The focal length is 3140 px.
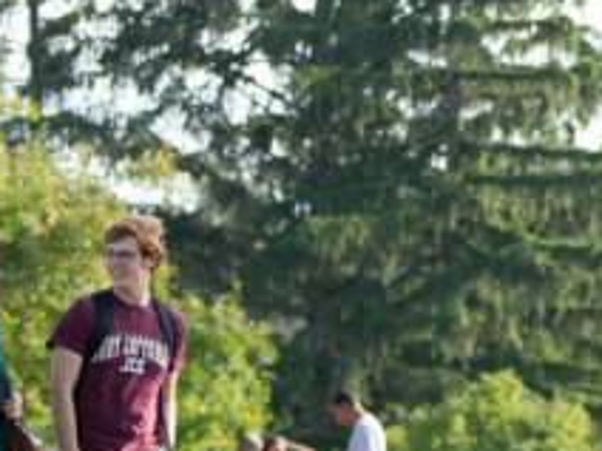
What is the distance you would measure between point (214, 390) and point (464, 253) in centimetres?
989

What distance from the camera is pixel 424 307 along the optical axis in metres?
50.9

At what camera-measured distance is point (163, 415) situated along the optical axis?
38.4ft

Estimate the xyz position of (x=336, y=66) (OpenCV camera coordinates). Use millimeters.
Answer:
(575, -2560, 50728)

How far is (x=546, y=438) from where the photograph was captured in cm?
4410

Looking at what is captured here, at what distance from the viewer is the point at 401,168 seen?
51.7 meters

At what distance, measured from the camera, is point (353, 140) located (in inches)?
2041

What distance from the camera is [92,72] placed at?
172 ft

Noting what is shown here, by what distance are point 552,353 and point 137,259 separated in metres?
41.0

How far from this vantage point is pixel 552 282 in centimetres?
5158

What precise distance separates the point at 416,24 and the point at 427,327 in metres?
4.94

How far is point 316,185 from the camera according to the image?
2046 inches

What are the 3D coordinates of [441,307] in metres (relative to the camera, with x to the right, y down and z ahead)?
(2.26, 1.33, 50.68)

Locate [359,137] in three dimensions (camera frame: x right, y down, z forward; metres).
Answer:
(0.95, -1.44, 51.55)

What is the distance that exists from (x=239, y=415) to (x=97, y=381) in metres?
31.8

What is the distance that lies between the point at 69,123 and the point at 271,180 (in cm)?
345

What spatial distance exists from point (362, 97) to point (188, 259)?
12.8 ft

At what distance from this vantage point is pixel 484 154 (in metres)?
51.7
